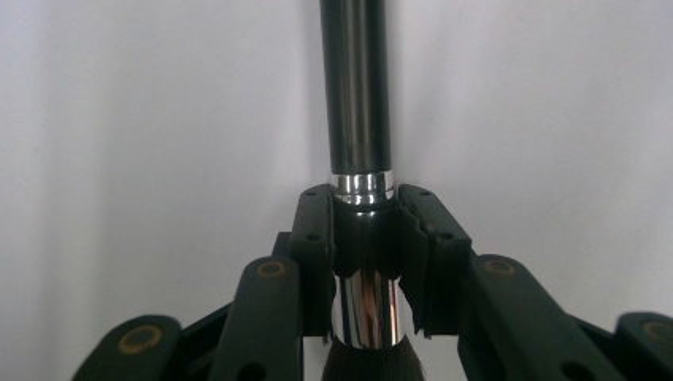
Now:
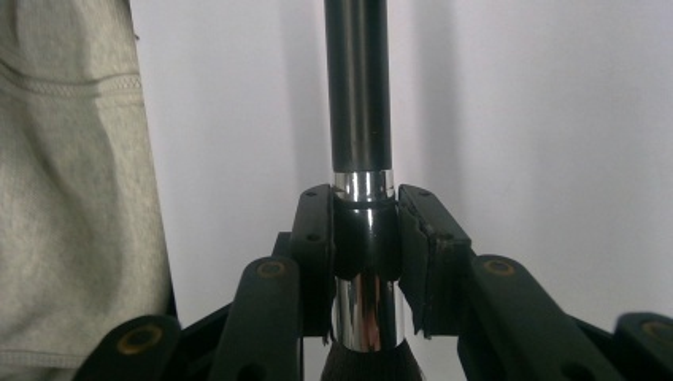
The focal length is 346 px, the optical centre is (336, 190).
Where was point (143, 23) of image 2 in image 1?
out of view
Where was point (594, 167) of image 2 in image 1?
[663, 230]
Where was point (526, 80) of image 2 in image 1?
[642, 77]
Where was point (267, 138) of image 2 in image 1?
[216, 22]
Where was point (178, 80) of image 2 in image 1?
out of view
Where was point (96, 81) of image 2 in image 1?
out of view
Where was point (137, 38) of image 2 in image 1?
out of view
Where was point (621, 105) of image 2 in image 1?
out of view
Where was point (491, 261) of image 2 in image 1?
on the gripper
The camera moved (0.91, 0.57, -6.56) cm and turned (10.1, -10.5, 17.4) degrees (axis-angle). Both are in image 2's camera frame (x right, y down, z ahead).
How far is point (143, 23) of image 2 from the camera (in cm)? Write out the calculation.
In image 1: out of view, so can't triangulate
Depth by eye ~ 19.2 cm
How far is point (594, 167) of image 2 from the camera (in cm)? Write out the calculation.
In image 1: (663, 230)
Lens distortion: small
Corrected for the turn = (663, 230) rotated by (-10.1, 10.5, -17.4) degrees = (821, 172)
Shift in x = 821 - 594 = 227 px
Pixels from centre = 821 - 336 = 485 px
Depth = (focal length * move right - pixels from centre * move ahead) / shift = (346 * 0.91 - 485 * (-6.56)) / 227 = (314.86 - (-3181.6)) / 227 = 3496.46 / 227 = 15.4 cm
